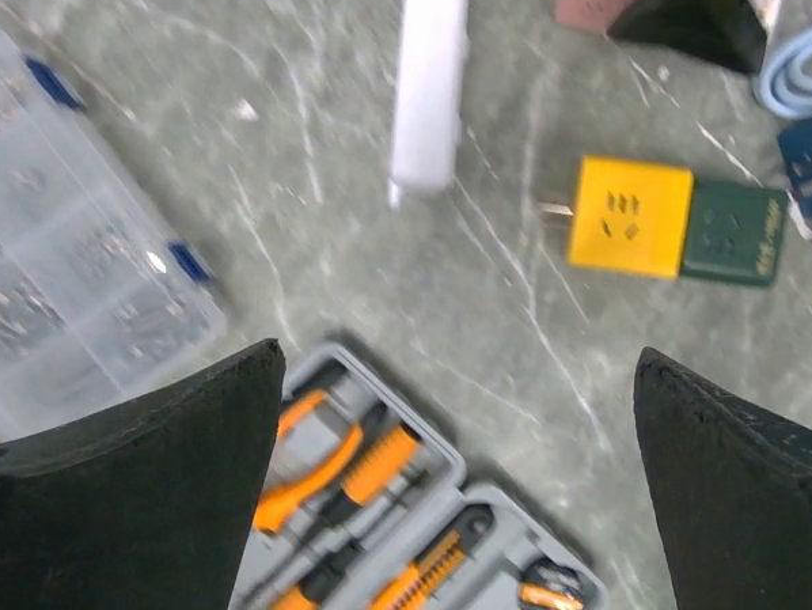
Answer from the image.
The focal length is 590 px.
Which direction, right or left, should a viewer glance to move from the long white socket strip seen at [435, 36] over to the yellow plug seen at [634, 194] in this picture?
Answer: right
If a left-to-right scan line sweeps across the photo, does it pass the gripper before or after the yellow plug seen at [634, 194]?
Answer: before
